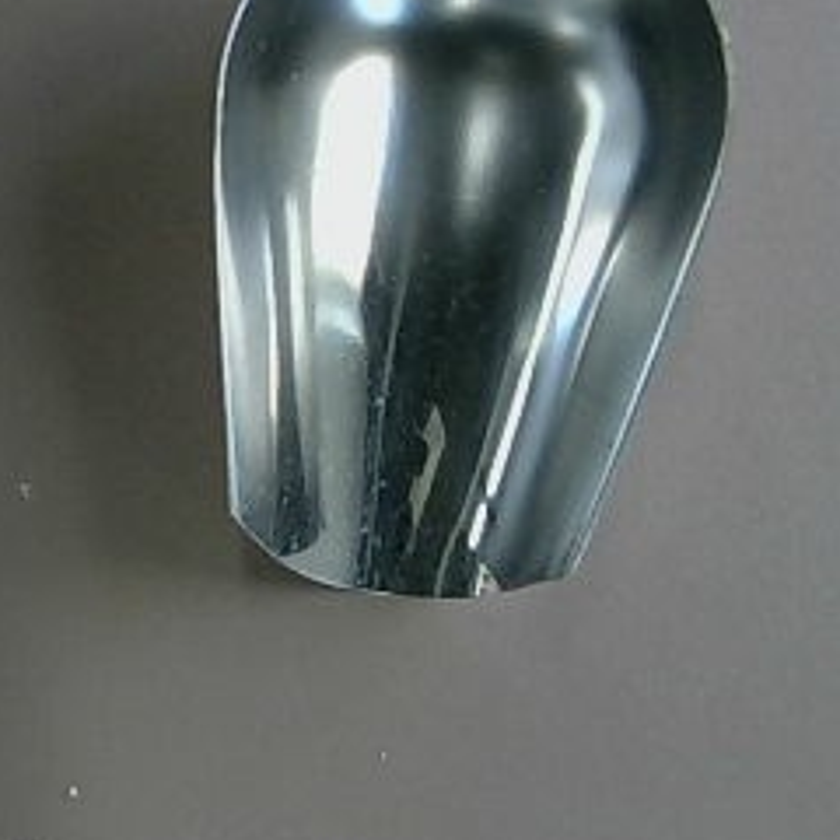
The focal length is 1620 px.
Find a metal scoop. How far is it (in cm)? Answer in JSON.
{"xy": [474, 61], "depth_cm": 31.9}
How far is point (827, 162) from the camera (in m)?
0.34
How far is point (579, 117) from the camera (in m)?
0.31
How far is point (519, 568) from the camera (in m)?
0.32
